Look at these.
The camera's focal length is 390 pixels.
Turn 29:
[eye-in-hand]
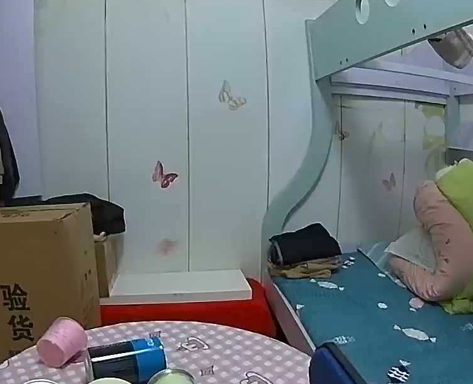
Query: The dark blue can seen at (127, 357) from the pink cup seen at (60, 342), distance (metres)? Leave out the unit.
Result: 0.13
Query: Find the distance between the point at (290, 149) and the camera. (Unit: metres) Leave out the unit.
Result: 1.99
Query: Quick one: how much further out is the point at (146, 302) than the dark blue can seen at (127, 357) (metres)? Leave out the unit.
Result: 1.11
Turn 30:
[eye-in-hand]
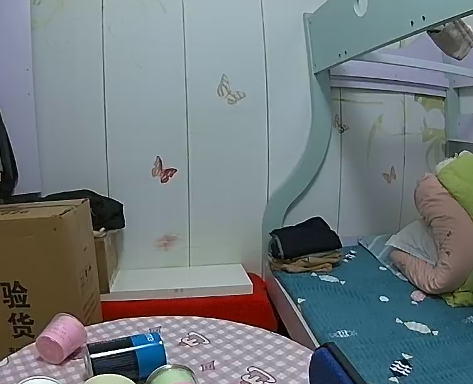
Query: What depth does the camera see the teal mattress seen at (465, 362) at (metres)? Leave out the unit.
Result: 0.96
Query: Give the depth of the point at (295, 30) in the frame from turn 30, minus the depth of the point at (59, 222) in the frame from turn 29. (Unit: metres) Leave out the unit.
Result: 0.78
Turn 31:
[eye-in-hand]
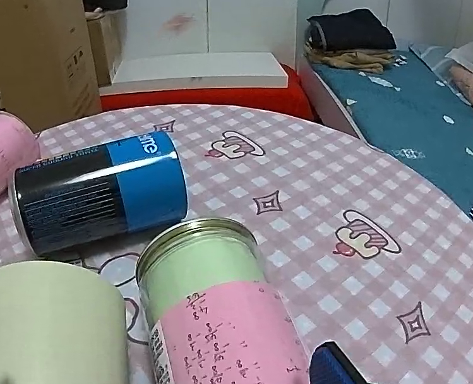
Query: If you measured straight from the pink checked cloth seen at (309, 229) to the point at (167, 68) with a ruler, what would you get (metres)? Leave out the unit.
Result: 1.29
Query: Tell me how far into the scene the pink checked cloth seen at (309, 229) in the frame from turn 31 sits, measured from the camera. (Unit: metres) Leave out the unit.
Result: 0.29
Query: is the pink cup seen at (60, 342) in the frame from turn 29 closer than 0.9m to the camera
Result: yes
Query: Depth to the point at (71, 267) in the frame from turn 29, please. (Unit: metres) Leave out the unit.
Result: 1.18
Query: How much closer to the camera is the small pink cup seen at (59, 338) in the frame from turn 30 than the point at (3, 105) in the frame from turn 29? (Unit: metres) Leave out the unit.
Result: 1.10
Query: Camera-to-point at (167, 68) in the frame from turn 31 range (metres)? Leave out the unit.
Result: 1.44
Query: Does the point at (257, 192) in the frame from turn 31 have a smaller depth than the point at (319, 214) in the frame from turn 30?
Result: yes
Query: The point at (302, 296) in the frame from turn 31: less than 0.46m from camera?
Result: yes
